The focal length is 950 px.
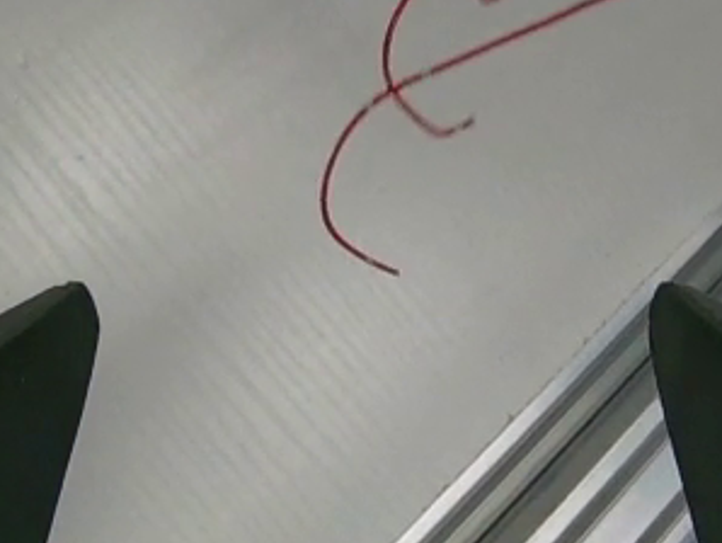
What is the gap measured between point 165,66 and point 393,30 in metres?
0.085

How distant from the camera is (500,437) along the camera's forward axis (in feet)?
1.211

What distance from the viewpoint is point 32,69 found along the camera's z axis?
29.2 centimetres

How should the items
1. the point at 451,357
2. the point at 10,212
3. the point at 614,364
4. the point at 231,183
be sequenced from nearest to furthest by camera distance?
the point at 10,212
the point at 231,183
the point at 451,357
the point at 614,364

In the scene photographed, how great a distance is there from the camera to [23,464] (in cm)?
12.5

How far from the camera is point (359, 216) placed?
1.117 feet

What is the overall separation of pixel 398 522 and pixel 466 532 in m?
0.030

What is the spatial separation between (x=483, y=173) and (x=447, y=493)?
12.1cm

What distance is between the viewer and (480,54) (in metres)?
0.358

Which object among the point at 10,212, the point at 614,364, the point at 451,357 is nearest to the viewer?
the point at 10,212

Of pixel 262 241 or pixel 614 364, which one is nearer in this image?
pixel 262 241

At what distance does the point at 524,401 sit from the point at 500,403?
1.1 cm

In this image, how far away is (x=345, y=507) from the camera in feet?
1.130

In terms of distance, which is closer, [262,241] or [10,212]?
[10,212]

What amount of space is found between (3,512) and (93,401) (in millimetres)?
191

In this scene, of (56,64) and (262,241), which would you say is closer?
(56,64)

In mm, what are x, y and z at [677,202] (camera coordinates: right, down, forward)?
(135, -30, 401)

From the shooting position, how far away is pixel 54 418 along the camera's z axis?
0.135 metres

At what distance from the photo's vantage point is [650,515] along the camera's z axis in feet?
1.319

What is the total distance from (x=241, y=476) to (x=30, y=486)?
8.06 inches

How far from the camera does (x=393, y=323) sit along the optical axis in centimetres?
34.8

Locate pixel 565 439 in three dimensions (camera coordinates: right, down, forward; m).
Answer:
(0.082, 0.066, 0.383)

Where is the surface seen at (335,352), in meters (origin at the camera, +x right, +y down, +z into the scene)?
(-0.009, 0.028, 0.339)
